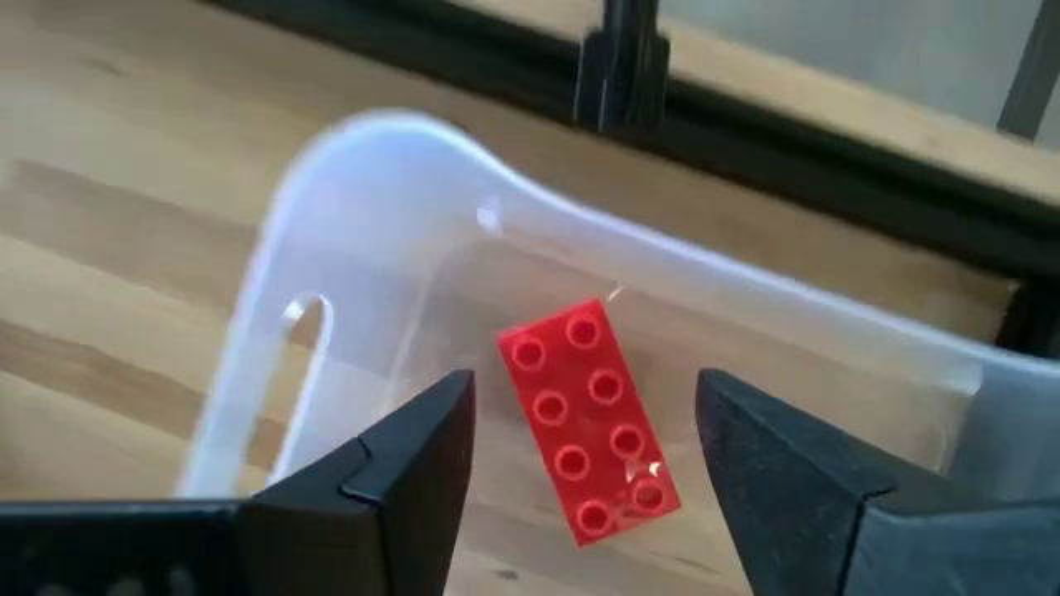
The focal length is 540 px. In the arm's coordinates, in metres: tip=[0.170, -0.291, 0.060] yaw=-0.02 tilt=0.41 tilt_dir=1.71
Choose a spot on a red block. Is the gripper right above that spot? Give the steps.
Red block: pixel (587, 419)
Where the gripper would land: (588, 373)
Offset right in the image ~ 0.000 m
Offset up in the image ~ -0.013 m
Image right, in the arm's axes = (cos(yaw), sin(yaw)) = (cos(-0.02), sin(-0.02)) = (1.000, -0.020)
Image up, in the arm's axes = (-sin(yaw), cos(yaw)) = (0.020, 1.000)
Move = offset right * image right + offset up * image up = 0.000 * (1.000, -0.020) + (-0.013) * (0.020, 1.000) = (0.000, -0.013) m
Target = tip + move = (0.170, -0.291) + (0.000, -0.013) = (0.170, -0.304) m
Distance to move = sqrt(0.000**2 + (-0.013)**2) = 0.013 m
Lined up (within 0.02 m)? 0.013 < 0.02, so yes
